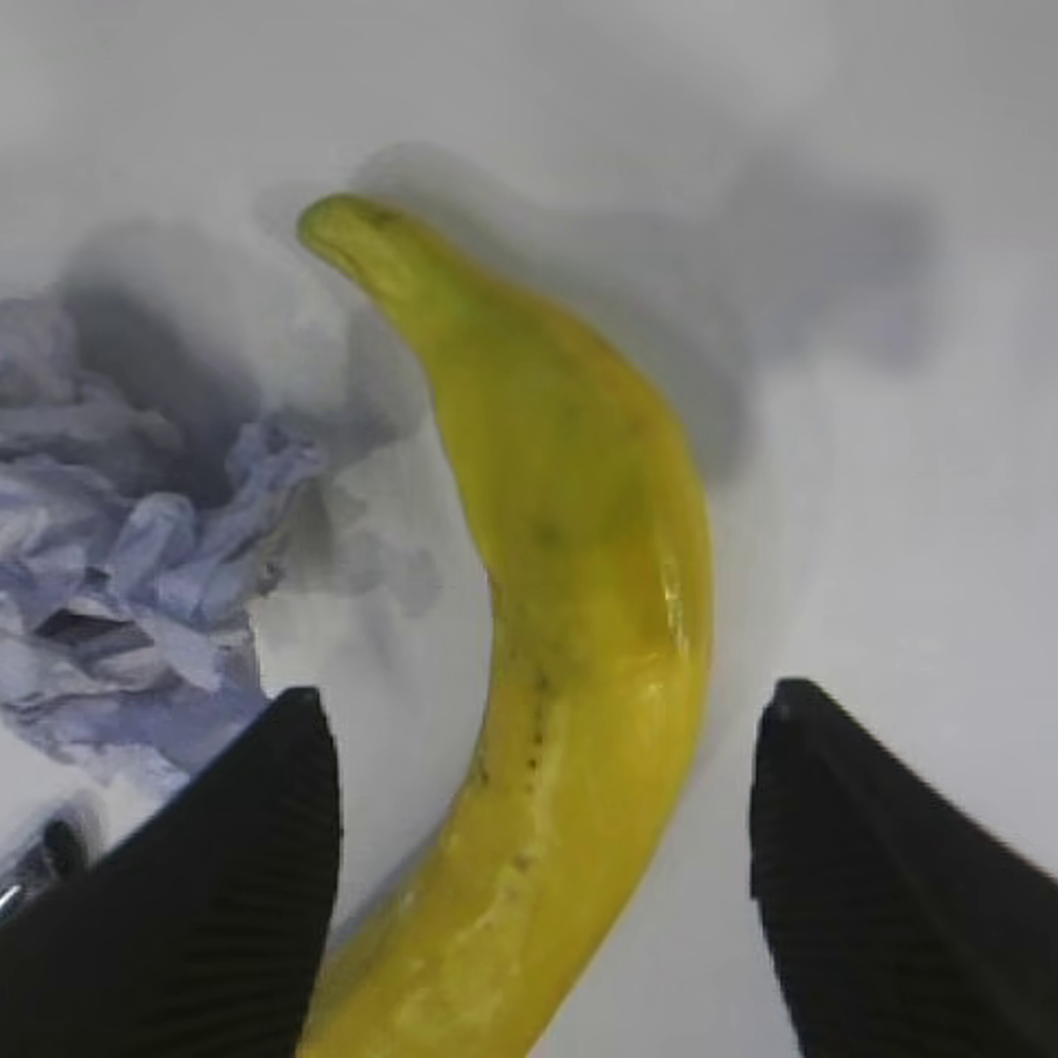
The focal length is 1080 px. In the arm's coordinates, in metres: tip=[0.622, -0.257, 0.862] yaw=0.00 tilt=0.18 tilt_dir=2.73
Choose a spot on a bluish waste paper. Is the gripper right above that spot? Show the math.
Bluish waste paper: at (73, 585)
Where the gripper would land: (566, 597)
Error right in the image ≈ -0.070 m
Error up in the image ≈ -0.001 m
Image right, in the arm's axes = (cos(yaw), sin(yaw)) = (cos(0.00), sin(0.00)) = (1.000, 0.000)
Image up, in the arm's axes = (-sin(yaw), cos(yaw)) = (0.000, 1.000)
Move = error right · image right + error up · image up = -0.070 · (1.000, 0.000) + (-0.001) · (0.000, 1.000) = (-0.070, -0.001) m
Goal = tip + move = (0.622, -0.257) + (-0.070, -0.001) = (0.552, -0.258) m
Length of the move = √((-0.070)² + (-0.001)²) = 0.070 m
Lined up (within 0.02 m)? 0.070 ≥ 0.02, so no
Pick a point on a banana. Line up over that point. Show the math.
Banana: at (565, 446)
Where the gripper would land: (566, 597)
Error right in the image ≈ -0.001 m
Error up in the image ≈ 0.020 m
Image right, in the arm's axes = (cos(yaw), sin(yaw)) = (cos(0.00), sin(0.00)) = (1.000, 0.000)
Image up, in the arm's axes = (-sin(yaw), cos(yaw)) = (0.000, 1.000)
Move = error right · image right + error up · image up = -0.001 · (1.000, 0.000) + 0.020 · (0.000, 1.000) = (-0.001, 0.020) m
Goal = tip + move = (0.622, -0.257) + (-0.001, 0.020) = (0.621, -0.237) m
Length of the move = √((-0.001)² + 0.020²) = 0.02002 m
Lined up to begin with (within 0.02 m)? 0.02002 ≥ 0.02, so no
